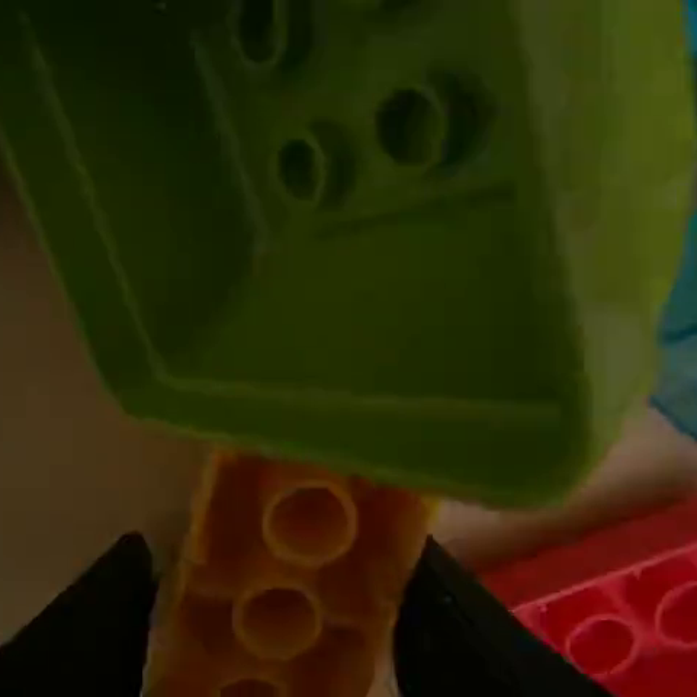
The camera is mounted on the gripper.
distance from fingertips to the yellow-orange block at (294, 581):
2.0 centimetres
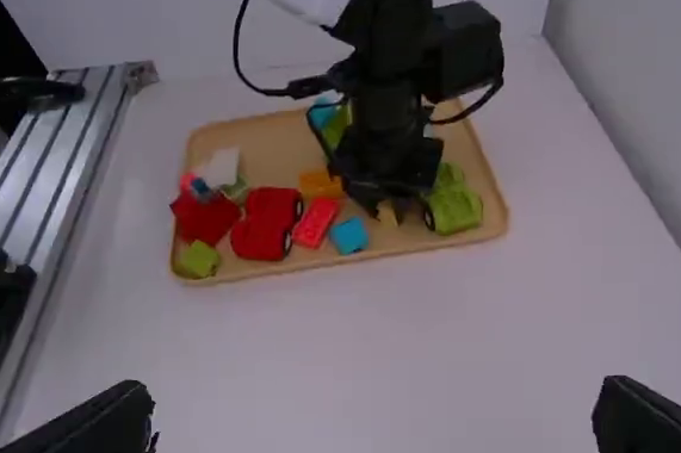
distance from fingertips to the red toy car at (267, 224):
43.3 centimetres
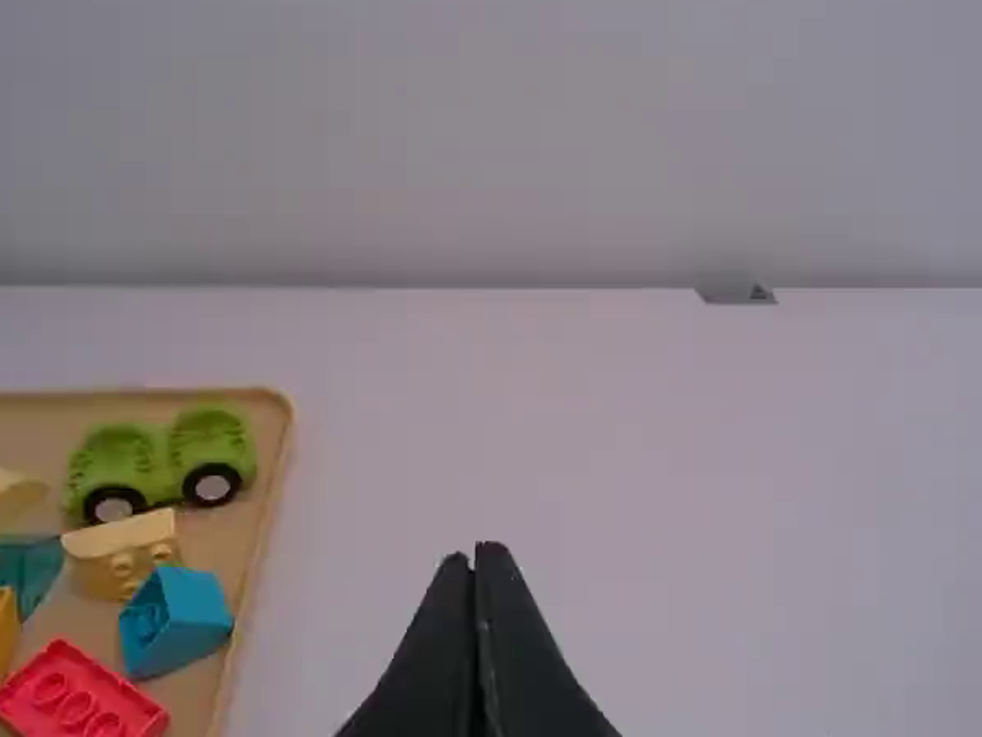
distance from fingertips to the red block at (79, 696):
23.7 centimetres
